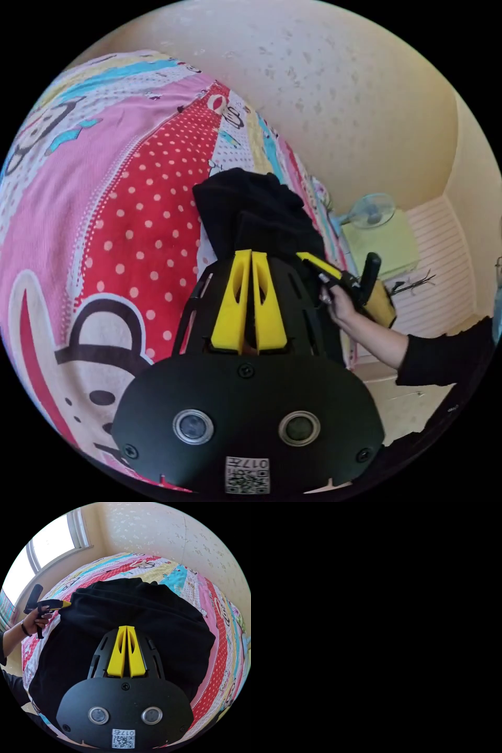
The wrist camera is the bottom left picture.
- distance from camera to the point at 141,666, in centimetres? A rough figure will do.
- Approx. 6 centimetres
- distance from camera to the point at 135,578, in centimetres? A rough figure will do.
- Approx. 22 centimetres
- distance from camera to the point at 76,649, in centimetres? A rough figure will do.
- Approx. 14 centimetres
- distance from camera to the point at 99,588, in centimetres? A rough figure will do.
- Approx. 22 centimetres
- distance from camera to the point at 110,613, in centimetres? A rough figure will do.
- Approx. 17 centimetres
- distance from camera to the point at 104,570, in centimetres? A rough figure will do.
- Approx. 39 centimetres
